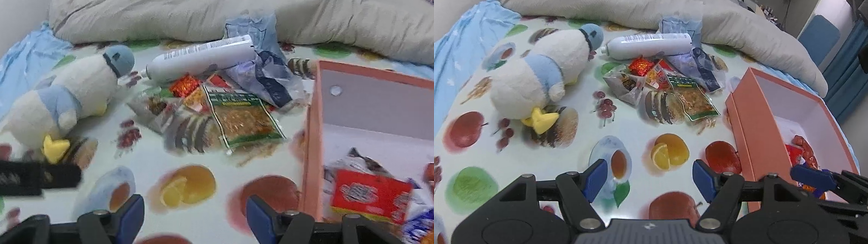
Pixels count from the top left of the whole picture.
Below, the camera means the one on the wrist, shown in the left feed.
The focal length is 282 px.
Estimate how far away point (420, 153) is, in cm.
36.3
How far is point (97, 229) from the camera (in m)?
0.08
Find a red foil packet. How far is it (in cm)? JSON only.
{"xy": [187, 85], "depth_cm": 52.9}
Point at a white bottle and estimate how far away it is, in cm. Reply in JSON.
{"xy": [202, 55], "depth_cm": 53.6}
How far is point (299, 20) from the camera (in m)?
0.62
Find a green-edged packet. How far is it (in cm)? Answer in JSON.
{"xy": [240, 119], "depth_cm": 44.8}
